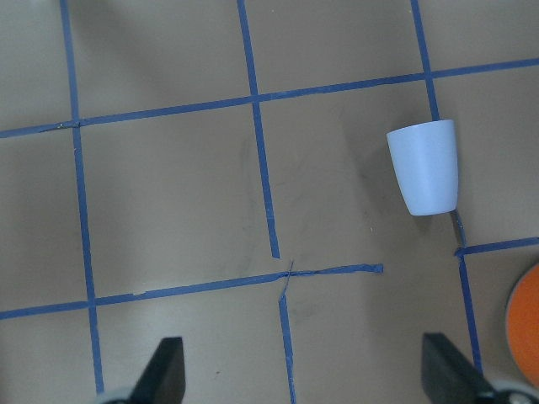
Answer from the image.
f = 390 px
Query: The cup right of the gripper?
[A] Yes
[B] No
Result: A
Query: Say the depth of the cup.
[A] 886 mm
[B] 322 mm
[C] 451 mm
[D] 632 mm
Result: C
